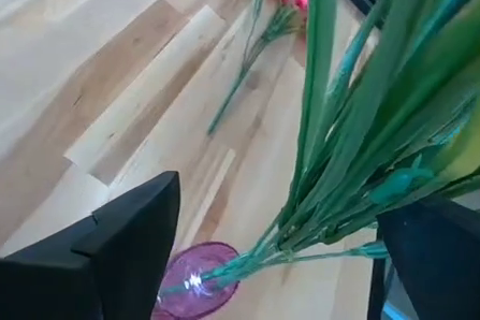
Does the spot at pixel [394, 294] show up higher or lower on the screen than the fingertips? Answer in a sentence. In the photo, the spot at pixel [394, 294] appears lower than the fingertips.
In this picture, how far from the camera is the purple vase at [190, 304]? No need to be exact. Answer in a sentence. From the lens, the purple vase at [190, 304] is about 236 millimetres away.
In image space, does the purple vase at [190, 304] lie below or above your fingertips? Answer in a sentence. The purple vase at [190, 304] appears below the fingertips in the camera image.
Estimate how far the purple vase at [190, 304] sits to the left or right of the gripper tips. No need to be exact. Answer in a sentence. I need to move sideways to line up with the purple vase at [190, 304], and the move is 50 millimetres left.
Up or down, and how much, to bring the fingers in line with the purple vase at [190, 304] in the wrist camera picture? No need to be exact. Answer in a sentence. Viewed through the wrist-mounted camera, the purple vase at [190, 304] is displaced vertically from the gripper's boresight by 137 millimetres down.
